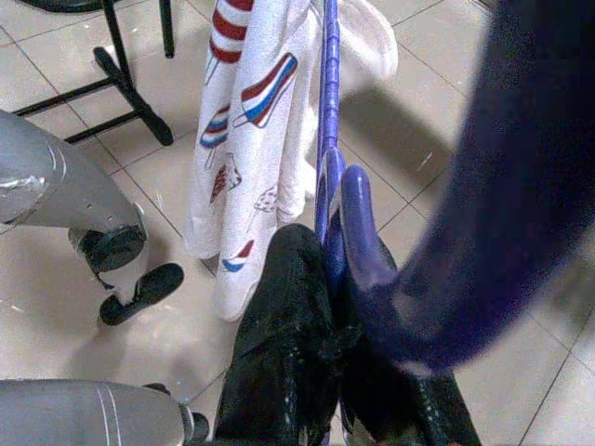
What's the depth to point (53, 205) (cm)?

35.7

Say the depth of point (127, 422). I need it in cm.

31.5

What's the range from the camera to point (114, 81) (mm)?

995

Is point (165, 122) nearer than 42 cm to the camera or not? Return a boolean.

false

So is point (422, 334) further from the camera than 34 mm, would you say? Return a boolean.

true

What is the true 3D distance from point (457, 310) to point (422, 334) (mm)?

7

